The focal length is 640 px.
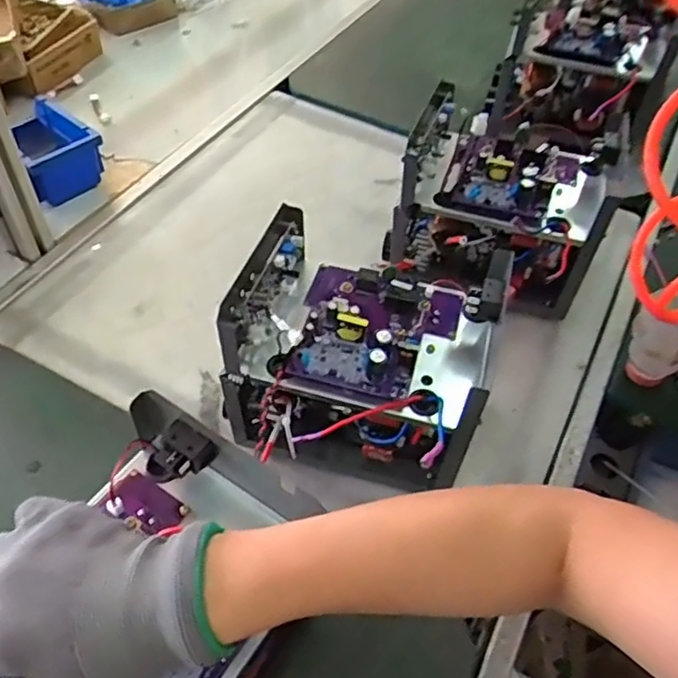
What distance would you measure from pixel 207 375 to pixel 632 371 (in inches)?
17.64

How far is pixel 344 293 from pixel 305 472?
17.7 centimetres

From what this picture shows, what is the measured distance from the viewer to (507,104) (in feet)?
3.141

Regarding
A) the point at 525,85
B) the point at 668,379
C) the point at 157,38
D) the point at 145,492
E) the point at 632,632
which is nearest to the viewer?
the point at 632,632

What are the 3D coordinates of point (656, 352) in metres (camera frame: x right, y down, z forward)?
(0.311, 0.014, 0.624)

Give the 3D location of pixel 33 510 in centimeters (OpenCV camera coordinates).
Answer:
(-16.4, 9.2, 34.1)

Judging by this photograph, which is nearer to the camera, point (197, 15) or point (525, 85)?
point (525, 85)

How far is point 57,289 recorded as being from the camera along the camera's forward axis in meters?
0.740

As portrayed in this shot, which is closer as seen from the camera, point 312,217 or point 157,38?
point 312,217

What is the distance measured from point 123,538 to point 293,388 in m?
0.214

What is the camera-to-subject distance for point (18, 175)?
69.3 cm

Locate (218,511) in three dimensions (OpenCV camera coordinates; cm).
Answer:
(-8.7, 12.5, 46.1)

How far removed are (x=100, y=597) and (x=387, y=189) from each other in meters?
0.714

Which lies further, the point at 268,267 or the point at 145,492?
the point at 268,267

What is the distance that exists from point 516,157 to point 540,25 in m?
0.329

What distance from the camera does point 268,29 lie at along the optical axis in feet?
5.018

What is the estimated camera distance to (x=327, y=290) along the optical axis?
0.563 meters

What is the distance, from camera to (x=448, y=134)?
0.710 metres

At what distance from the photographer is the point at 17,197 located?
0.701 metres

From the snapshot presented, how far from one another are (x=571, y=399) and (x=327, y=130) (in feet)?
1.784

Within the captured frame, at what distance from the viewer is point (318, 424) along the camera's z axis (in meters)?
0.598

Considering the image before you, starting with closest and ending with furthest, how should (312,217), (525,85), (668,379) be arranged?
(668,379), (312,217), (525,85)

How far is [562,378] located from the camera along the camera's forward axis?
2.221ft
